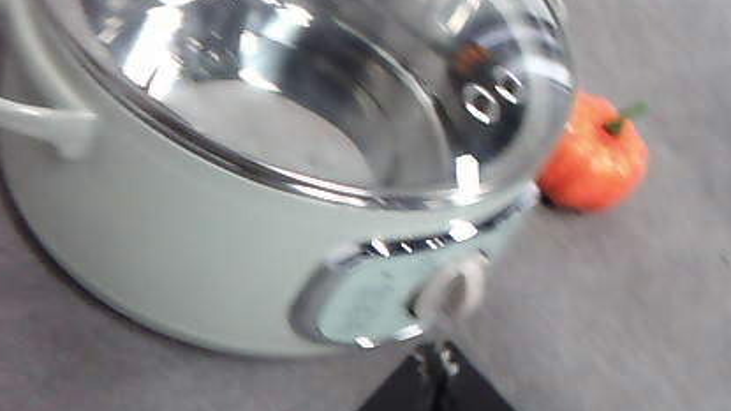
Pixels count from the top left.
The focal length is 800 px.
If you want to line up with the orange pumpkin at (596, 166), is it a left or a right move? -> Right.
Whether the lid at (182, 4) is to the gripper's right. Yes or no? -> No
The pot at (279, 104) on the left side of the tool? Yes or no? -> Yes
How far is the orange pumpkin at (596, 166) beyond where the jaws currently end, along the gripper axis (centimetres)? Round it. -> The orange pumpkin at (596, 166): 37 centimetres.
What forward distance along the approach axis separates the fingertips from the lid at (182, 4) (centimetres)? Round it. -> Close to 30 centimetres.
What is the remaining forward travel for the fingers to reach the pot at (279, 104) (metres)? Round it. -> 0.35 metres ahead.
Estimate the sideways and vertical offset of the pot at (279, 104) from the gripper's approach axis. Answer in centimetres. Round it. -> Move 9 centimetres left and 4 centimetres down.
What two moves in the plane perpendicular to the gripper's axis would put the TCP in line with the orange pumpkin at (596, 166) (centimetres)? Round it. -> Move 10 centimetres right and 8 centimetres down.
